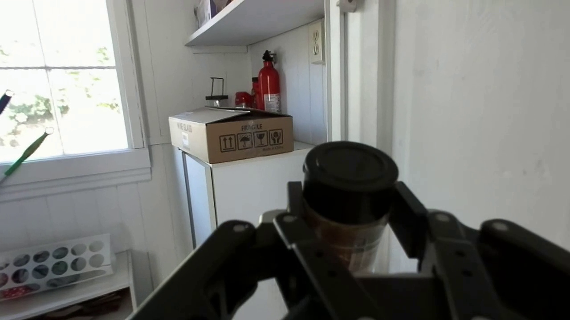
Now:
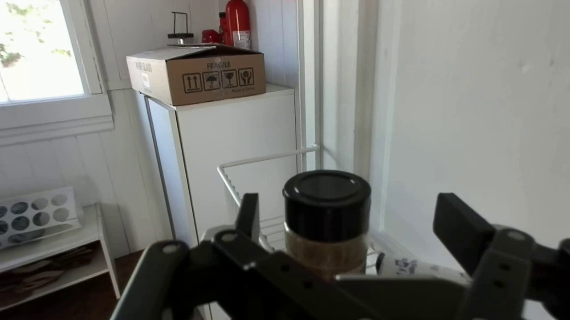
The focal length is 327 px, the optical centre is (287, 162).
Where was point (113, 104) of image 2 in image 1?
[152, 157]
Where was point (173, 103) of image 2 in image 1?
[210, 161]
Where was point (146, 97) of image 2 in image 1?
[183, 153]
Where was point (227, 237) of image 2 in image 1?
on the gripper
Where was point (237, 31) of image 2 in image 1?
[267, 94]
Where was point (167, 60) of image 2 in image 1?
[207, 124]
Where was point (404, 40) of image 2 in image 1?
[414, 136]
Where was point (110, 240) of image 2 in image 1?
[138, 287]
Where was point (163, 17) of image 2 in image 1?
[202, 82]
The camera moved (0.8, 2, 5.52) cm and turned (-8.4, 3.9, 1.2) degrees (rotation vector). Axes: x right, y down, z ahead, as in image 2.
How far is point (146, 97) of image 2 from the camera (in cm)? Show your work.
Match in image 1: (183, 153)
Lens distortion: small
Without the rotation = (183, 153) rotated by (8.4, -3.9, -1.2) degrees = (155, 106)
Disparity in x = 155 - 146 = 9 px, too small to triangulate
Estimated depth ~ 104.9 cm
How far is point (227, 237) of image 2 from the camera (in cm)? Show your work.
Match in image 1: it moves with the camera, so can't triangulate
Estimated depth ~ 11.3 cm
